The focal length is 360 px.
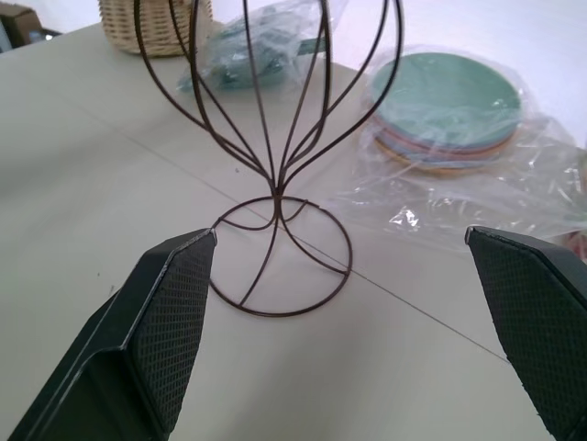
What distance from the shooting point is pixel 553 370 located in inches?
2.64

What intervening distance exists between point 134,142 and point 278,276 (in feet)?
1.001

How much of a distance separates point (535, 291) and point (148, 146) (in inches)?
20.18

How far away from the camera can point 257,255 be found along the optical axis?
0.378 m

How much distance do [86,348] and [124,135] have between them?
0.528 m

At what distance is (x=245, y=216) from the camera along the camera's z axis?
419mm

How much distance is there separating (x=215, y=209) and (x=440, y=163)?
0.888ft

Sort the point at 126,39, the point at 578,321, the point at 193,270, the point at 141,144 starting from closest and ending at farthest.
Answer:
the point at 578,321, the point at 193,270, the point at 141,144, the point at 126,39

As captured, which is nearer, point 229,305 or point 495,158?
point 229,305

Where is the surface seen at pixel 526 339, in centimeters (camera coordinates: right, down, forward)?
(5.0, 2.5, 7.5)

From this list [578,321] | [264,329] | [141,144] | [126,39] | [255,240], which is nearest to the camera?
[578,321]

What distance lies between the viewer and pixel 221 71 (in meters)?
0.585

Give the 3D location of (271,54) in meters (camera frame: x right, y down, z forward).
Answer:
(-0.029, -0.271, 0.592)

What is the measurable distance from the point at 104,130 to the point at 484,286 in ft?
1.842

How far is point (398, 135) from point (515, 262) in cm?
40.0

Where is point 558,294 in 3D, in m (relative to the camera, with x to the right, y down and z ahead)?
(0.049, 0.014, 0.065)

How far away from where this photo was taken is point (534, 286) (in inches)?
2.82

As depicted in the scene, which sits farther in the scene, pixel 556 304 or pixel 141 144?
pixel 141 144

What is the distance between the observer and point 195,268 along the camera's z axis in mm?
86

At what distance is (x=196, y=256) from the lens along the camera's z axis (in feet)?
0.282

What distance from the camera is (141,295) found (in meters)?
0.064

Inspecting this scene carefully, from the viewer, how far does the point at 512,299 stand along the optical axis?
0.080 metres

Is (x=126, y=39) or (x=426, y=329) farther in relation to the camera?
(x=126, y=39)
